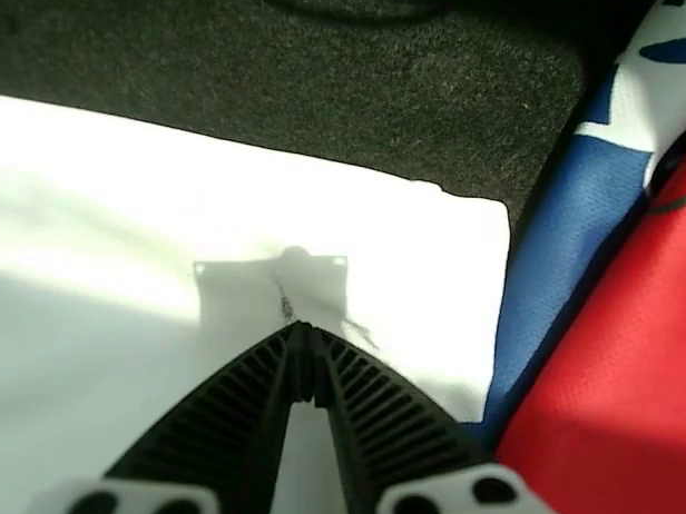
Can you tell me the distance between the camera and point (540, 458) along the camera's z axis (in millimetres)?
129

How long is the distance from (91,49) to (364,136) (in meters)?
0.078

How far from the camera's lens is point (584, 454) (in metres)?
0.124

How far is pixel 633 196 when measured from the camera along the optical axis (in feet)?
0.423

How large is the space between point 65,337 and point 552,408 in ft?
0.455

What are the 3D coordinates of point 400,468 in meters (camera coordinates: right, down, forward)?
(0.009, 0.035, 0.083)

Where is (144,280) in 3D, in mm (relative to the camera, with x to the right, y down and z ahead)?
(-59, 7, 149)

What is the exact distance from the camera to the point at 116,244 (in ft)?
0.480

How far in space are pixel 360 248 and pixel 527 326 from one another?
0.168 ft

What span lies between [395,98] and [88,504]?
0.117 metres

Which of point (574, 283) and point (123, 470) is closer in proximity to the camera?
point (123, 470)

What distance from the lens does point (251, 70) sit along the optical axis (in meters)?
0.138

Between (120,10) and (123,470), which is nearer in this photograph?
(123,470)

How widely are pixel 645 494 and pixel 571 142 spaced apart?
9.1cm

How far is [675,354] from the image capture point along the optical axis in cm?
12.0

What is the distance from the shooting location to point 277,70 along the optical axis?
0.455 feet

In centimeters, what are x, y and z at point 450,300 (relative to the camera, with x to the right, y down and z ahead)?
(3.2, 1.3, 15.2)

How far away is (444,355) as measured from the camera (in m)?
0.154

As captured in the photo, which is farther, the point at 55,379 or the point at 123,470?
the point at 55,379

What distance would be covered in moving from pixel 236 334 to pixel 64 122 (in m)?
0.077

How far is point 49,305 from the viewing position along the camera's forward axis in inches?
5.88
